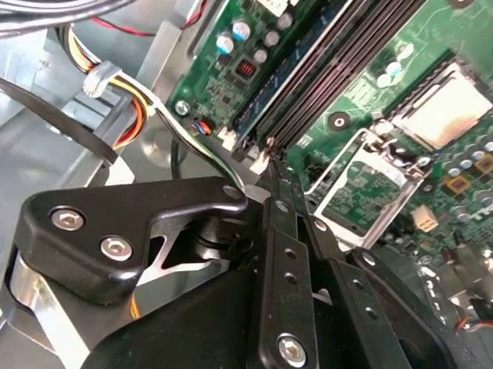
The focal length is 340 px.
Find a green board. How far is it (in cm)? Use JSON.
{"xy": [212, 88], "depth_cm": 17.9}
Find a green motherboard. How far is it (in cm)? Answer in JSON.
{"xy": [477, 198], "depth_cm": 21.6}
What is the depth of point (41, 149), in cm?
12.2
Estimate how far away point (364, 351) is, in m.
0.073
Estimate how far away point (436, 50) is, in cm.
16.0
